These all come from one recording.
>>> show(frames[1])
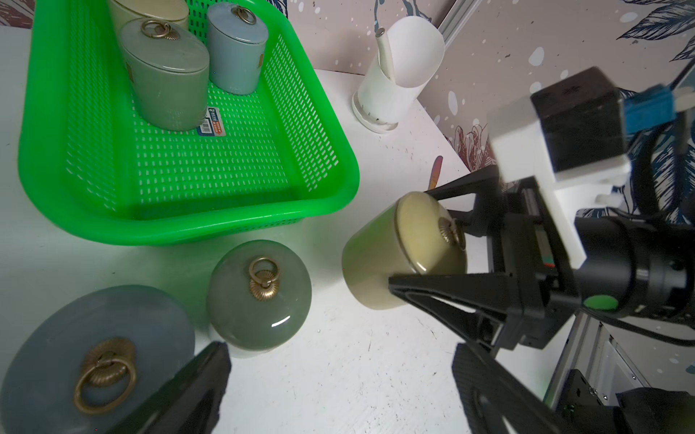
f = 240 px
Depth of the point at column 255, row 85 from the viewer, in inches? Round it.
approx. 16 in
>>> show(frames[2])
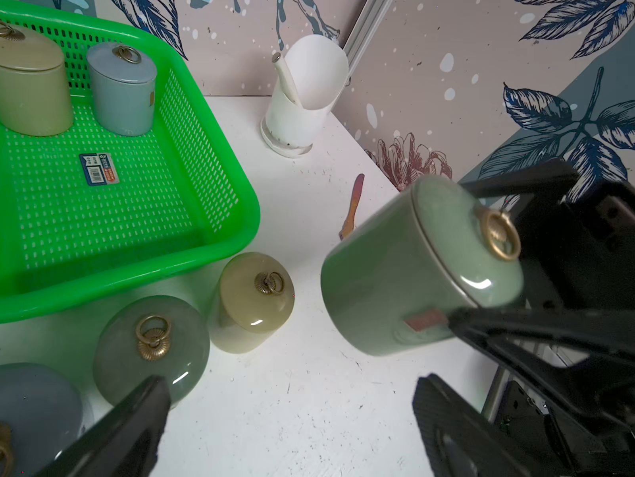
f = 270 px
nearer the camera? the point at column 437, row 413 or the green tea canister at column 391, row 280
the point at column 437, row 413
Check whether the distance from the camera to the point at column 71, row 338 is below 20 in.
yes
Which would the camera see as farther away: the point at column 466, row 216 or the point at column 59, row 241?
the point at column 59, row 241
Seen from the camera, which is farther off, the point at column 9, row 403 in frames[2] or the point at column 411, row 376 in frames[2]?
the point at column 411, row 376 in frames[2]
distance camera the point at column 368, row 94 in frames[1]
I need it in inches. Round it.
approx. 19 in
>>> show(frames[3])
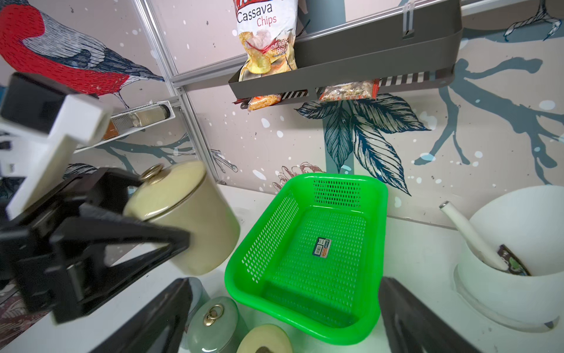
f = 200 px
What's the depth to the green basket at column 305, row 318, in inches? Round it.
approx. 11 in
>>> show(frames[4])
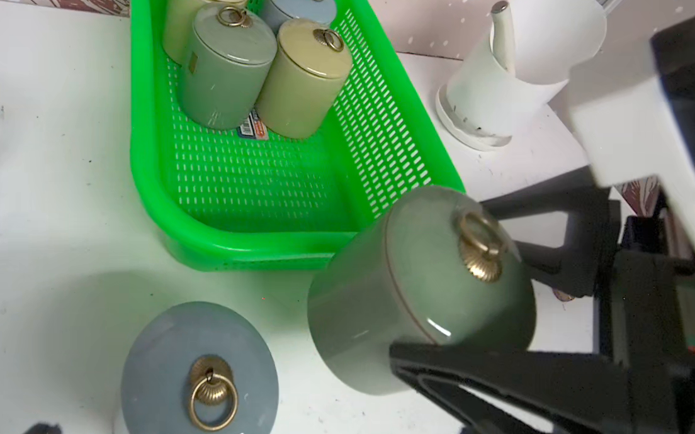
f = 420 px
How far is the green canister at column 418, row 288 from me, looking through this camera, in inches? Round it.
approx. 7 in
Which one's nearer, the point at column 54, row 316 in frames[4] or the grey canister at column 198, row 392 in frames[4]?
the grey canister at column 198, row 392 in frames[4]
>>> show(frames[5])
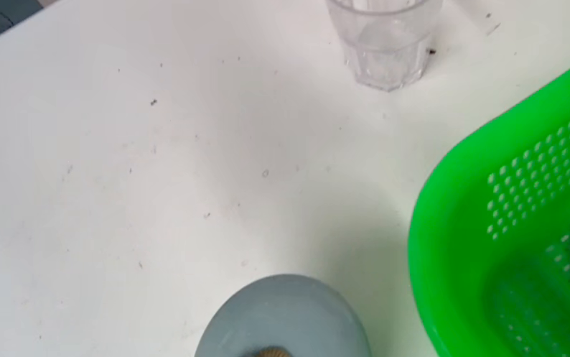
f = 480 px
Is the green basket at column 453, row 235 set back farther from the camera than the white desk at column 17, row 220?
no
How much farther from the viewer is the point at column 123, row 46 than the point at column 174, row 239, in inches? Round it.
approx. 3 in
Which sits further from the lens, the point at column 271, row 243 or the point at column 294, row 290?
the point at column 271, row 243
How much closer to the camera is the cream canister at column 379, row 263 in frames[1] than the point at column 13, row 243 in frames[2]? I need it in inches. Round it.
2 in
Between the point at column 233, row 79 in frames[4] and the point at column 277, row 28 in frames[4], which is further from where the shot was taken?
the point at column 277, row 28 in frames[4]
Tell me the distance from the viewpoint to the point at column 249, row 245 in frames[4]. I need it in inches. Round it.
approx. 10 in
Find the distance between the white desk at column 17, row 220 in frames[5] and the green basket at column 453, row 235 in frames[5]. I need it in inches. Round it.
approx. 12 in
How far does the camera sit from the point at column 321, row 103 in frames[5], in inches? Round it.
approx. 14 in
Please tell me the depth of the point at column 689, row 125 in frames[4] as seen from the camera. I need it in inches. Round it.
approx. 5 in
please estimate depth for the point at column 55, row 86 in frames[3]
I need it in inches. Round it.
approx. 5 in
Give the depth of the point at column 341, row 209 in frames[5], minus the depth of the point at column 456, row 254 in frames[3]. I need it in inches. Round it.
-3 in
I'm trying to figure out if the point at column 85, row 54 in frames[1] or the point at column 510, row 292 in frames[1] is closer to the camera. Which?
the point at column 510, row 292 in frames[1]
